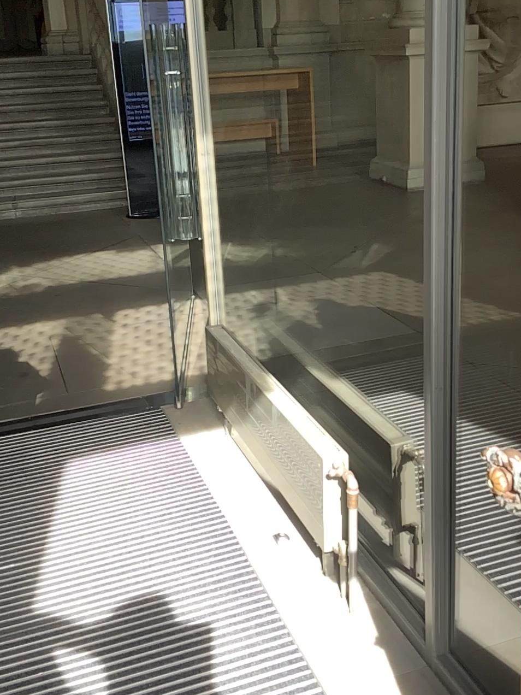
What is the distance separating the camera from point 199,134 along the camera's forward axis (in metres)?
3.36

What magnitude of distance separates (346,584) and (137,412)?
4.88 feet

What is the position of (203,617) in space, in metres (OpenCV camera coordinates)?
(-0.15, 0.71, 2.34)

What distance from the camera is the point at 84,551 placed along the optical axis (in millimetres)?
2667

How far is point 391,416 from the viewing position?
3.35 m

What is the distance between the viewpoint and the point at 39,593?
2481 millimetres

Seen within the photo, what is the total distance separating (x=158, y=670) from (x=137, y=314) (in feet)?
9.39

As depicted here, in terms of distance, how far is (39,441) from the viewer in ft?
11.2

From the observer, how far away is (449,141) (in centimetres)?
170

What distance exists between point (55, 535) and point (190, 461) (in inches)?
23.4

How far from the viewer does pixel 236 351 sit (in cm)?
301

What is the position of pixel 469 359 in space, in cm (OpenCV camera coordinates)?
(94, 5, 391)

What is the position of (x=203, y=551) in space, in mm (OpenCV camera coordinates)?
(-168, 602, 2625)

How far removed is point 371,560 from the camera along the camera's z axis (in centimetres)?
245

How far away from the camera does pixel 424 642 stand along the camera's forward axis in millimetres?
2069
